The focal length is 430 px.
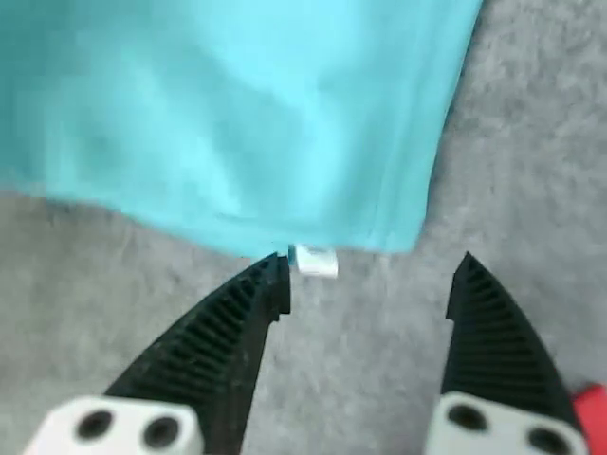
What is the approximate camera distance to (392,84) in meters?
0.150

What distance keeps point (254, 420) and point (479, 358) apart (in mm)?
155

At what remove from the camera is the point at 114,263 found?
0.183 metres

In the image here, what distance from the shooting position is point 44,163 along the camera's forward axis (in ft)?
0.548

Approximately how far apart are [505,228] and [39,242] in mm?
190

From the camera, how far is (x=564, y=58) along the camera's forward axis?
0.145m

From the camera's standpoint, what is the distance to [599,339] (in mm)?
186

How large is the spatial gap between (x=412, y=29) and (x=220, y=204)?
9.3 cm

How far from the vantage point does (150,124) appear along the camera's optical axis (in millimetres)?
159

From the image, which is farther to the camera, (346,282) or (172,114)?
(346,282)

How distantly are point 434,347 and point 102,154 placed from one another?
0.160 meters

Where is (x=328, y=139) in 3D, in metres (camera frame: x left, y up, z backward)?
(-0.011, 0.030, -0.158)

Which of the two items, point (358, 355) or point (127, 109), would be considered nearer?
point (127, 109)

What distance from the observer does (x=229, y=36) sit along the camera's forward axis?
0.147 metres

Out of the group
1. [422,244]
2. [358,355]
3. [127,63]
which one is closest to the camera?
[127,63]

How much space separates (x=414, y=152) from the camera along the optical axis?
0.520 ft

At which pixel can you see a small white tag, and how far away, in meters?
(312, 260), 0.177 meters

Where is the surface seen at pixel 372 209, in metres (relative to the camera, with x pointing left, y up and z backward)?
(-0.029, 0.005, -0.167)
